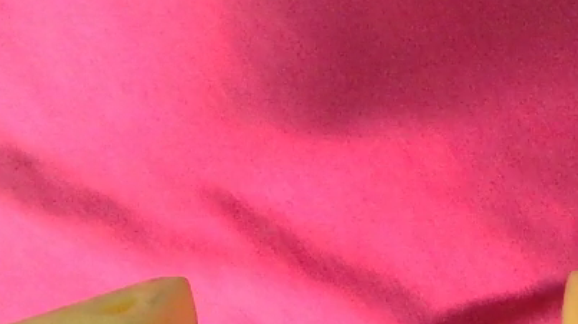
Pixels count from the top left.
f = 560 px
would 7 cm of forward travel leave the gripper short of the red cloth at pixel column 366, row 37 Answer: No
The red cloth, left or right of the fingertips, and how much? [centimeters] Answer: Left by 0.2 cm
